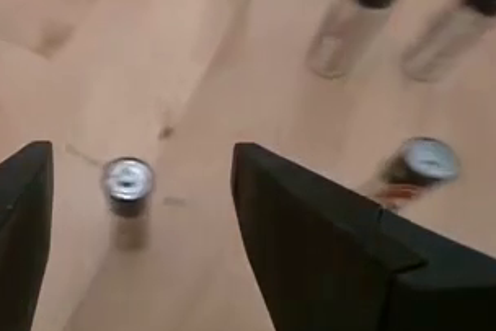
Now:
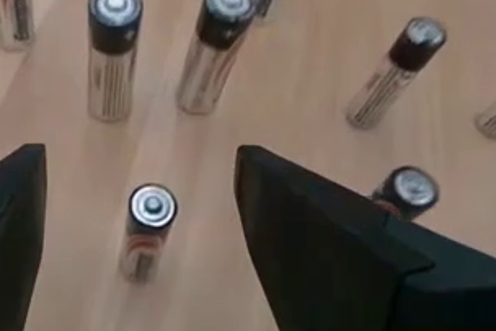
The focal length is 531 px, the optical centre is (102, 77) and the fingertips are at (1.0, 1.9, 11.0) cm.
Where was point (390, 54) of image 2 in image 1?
out of view
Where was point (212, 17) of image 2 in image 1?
out of view
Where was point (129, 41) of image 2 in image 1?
out of view
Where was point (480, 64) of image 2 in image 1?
out of view
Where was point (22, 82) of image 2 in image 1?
[241, 27]
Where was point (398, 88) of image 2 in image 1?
out of view
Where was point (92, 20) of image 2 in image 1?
out of view
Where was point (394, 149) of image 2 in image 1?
out of view
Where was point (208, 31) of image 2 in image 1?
out of view
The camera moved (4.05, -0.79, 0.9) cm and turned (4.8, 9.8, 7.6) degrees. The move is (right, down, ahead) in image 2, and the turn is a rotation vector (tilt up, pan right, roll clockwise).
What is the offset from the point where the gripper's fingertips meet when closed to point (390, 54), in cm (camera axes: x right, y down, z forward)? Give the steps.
Same point in image 1: out of view, so can't triangulate
Depth ≈ 14.8 cm
Right of the camera = (x - centre x) × depth / focal length = (390 - 102) × 14.8 / 531 = 8.0 cm
Down from the camera = (y - centre y) × depth / focal length = (54 - 77) × 14.8 / 531 = -0.6 cm
From the fingertips = (right, down, depth) - fingertips = (8.0, -0.6, 14.8) - (1.0, 1.9, 11.0) = (7.0, -2.5, 3.8) cm
Would closing now pinch that exact spot? no
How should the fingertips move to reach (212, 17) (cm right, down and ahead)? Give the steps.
Same point in image 1: out of view, so can't triangulate
Depth ≈ 13.5 cm
Right of the camera = (x - centre x) × depth / focal length = (212 - 102) × 13.5 / 531 = 2.8 cm
Down from the camera = (y - centre y) × depth / focal length = (17 - 77) × 13.5 / 531 = -1.5 cm
From the fingertips = (right, down, depth) - fingertips = (2.8, -1.5, 13.5) - (1.0, 1.9, 11.0) = (1.8, -3.4, 2.5) cm
Would closing now pinch that exact spot? no
